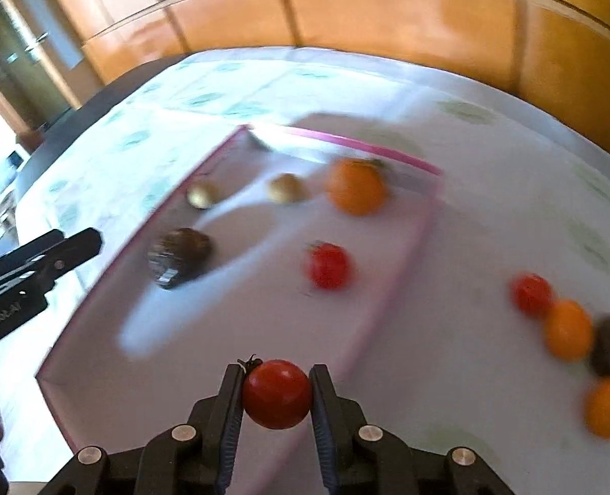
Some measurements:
**Question:** From the camera, how far is the point at 373,481? Tell me briefly.
**Answer:** 6.0cm, roughly.

**Question:** Determine whether the point at 238,263 is located at a distance greater than 40cm from the camera.
**Answer:** No

**Question:** Out of the point at 372,136 and the point at 250,469, which one is the farther away? Answer in a sentence.
**Answer:** I think the point at 372,136.

**Question:** Which lies at the greater depth: the point at 172,166 or the point at 528,277? Answer in a sentence.
**Answer:** The point at 172,166 is further away.

**Question:** How much distance separates the camera from the point at 454,86? Tell me briefly.
**Answer:** About 33.0cm.

